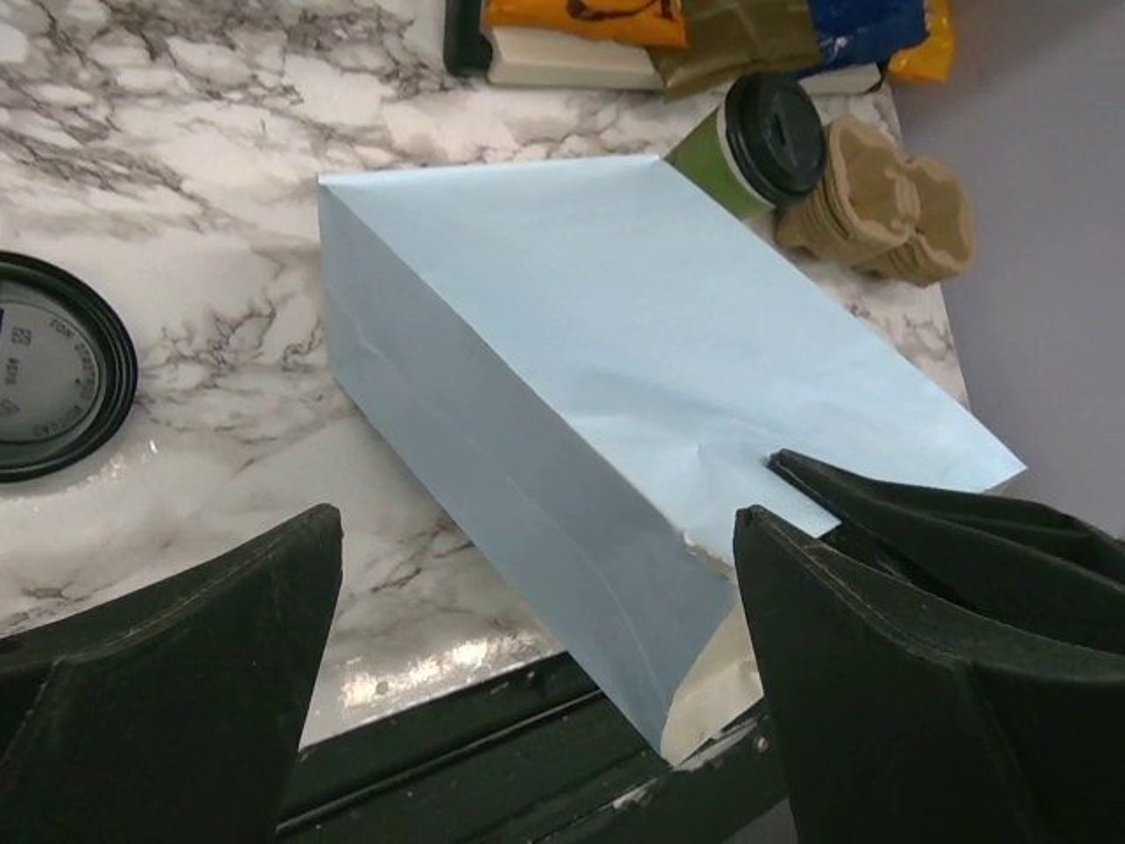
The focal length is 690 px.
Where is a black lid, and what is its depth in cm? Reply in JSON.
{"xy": [776, 132], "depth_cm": 44.3}
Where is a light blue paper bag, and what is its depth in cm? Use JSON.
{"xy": [587, 356], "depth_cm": 23.1}
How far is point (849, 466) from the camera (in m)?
0.22
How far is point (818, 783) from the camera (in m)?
0.10
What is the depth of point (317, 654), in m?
0.13
